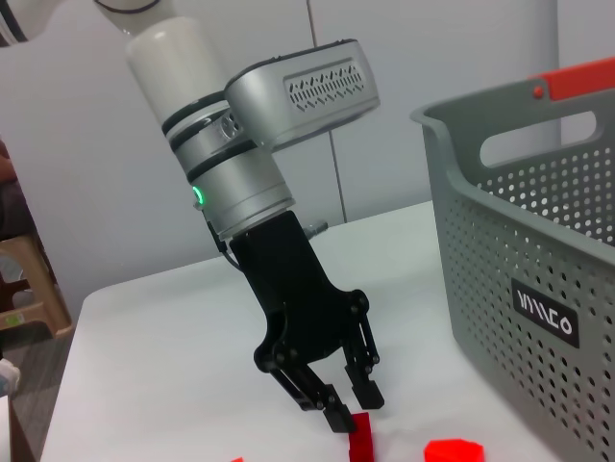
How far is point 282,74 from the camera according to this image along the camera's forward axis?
32.2cm

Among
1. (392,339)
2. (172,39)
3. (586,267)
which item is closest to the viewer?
(586,267)

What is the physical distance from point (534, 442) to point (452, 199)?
16.5 centimetres

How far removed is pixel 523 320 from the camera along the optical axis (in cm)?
34.7

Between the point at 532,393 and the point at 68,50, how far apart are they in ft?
1.980

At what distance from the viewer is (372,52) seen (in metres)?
0.736

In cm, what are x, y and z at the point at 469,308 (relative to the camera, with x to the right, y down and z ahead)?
(11.3, 5.5, 42.6)

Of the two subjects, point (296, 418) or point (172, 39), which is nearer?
point (172, 39)

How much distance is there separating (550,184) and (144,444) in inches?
15.37

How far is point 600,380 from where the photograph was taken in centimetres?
29.1

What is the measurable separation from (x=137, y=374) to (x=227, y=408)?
11.7 cm

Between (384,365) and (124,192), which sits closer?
(384,365)

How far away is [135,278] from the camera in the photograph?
788 mm

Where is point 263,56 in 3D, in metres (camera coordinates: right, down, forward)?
(-0.061, -0.216, 0.713)

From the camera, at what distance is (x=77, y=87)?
0.690 m

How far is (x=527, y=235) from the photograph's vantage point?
313mm

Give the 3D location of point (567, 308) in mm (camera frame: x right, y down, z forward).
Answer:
(129, 38, 300)

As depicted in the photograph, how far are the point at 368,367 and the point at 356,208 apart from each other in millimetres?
424

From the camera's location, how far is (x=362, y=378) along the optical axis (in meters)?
0.405

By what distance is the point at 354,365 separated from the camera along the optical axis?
1.319 ft

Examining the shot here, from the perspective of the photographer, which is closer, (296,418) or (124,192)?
(296,418)

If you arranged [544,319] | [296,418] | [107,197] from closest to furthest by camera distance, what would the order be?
[544,319] < [296,418] < [107,197]

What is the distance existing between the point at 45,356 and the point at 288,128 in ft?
7.299
